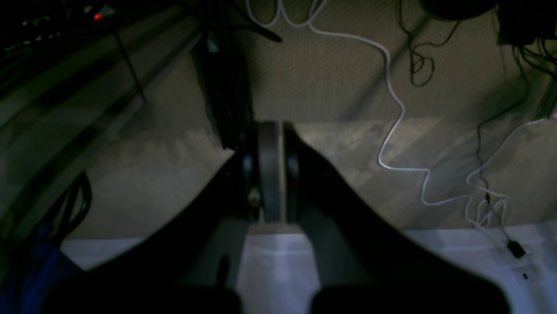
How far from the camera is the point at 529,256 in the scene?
46.75 inches

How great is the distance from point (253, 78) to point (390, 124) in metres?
0.468

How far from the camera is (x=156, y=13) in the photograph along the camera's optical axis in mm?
257

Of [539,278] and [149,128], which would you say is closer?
[149,128]

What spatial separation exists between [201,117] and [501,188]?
4.195ft

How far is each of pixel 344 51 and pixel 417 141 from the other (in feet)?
1.436

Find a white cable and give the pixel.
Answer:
[388,74]

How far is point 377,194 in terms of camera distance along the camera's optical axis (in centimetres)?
100.6

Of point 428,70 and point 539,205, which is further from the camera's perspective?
point 539,205

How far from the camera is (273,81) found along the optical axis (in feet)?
2.177

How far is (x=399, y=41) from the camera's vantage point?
61.3cm

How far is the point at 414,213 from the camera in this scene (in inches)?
43.75

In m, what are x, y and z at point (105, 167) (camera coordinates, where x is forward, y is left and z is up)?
(0.871, 0.636, -0.036)

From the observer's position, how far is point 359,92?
70.0 cm

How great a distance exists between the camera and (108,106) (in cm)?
18.5

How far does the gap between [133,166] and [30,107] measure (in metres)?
0.828

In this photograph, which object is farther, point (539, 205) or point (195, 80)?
point (539, 205)

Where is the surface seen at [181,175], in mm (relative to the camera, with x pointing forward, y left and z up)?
(906, 371, -71)
